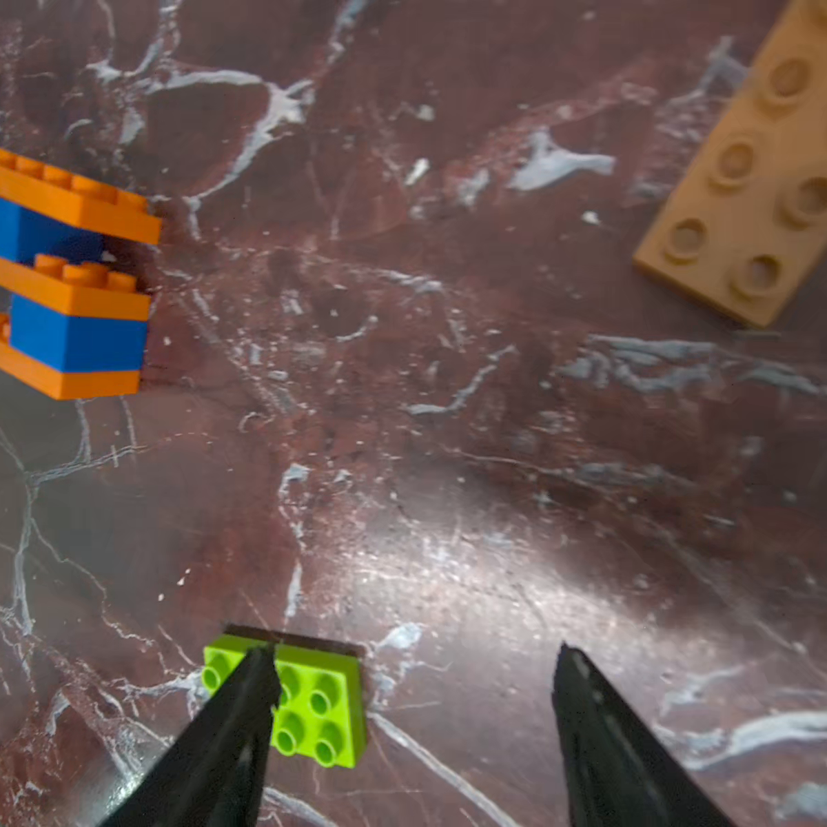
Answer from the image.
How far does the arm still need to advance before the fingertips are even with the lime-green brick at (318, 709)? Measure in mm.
35 millimetres

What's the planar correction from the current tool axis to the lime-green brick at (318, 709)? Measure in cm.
left by 3.2 centimetres, down by 6.8 centimetres

